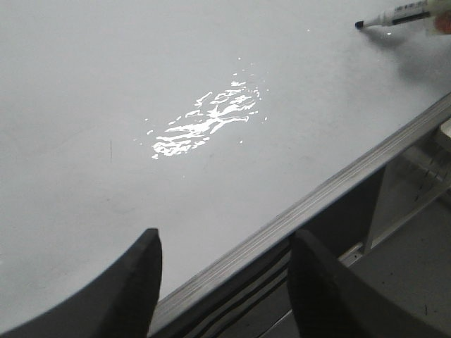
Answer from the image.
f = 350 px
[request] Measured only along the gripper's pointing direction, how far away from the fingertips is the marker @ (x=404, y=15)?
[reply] ~0.221 m
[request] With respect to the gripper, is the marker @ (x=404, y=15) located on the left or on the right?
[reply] right
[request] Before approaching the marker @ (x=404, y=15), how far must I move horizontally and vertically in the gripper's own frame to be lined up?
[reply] right: 0.155 m and up: 0.078 m
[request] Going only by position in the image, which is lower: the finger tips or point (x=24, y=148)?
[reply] the finger tips
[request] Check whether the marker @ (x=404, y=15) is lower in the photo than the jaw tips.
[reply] no
